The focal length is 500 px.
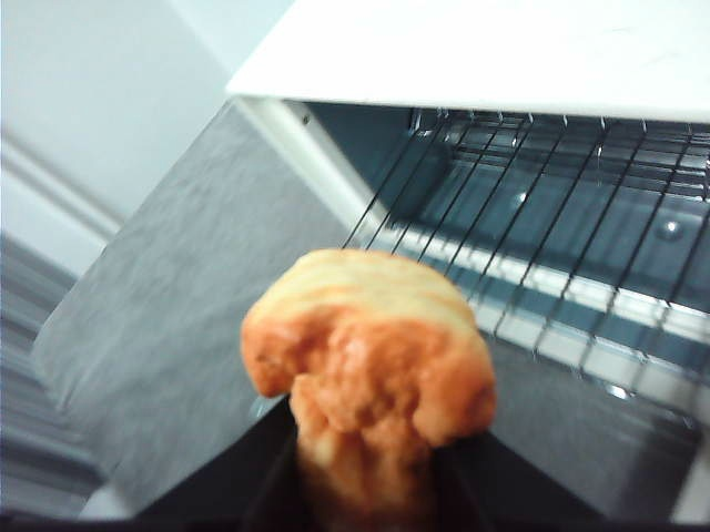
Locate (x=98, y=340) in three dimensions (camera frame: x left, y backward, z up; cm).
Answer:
(32.2, -60.9, -9.3)

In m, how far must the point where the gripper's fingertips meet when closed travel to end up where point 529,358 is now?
0.233

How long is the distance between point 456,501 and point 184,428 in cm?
42.9

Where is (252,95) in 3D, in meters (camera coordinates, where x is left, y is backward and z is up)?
(0.063, -0.284, 0.096)

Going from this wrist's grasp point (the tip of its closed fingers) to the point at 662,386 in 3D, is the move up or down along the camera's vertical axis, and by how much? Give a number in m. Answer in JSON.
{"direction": "down", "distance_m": 0.038}

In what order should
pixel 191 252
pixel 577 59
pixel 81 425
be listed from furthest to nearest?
1. pixel 191 252
2. pixel 81 425
3. pixel 577 59

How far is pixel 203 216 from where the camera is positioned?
0.642m

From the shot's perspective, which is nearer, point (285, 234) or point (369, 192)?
point (369, 192)

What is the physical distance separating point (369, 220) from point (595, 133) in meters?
0.169

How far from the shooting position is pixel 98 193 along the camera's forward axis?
50.19 inches

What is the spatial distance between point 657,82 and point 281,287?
12.1 centimetres

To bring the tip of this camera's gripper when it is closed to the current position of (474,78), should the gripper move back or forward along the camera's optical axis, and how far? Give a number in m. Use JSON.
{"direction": "forward", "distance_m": 0.059}

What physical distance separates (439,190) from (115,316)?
0.440m

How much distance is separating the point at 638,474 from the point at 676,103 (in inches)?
8.30

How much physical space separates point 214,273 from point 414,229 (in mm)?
279

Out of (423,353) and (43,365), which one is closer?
(423,353)

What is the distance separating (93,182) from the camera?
1.260 m

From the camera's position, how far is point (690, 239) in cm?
28.9

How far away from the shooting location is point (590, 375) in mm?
302

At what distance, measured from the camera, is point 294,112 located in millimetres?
311

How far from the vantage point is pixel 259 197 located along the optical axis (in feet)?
1.968

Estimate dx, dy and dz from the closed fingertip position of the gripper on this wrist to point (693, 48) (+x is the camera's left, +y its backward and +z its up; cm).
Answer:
(-9.1, -1.6, 9.0)

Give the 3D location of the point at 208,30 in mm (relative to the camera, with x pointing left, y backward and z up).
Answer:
(389, -1256, 586)

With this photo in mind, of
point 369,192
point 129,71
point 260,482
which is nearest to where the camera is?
point 260,482

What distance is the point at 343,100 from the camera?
0.228 m

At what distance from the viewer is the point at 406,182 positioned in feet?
1.276

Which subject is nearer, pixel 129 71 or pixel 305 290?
pixel 305 290
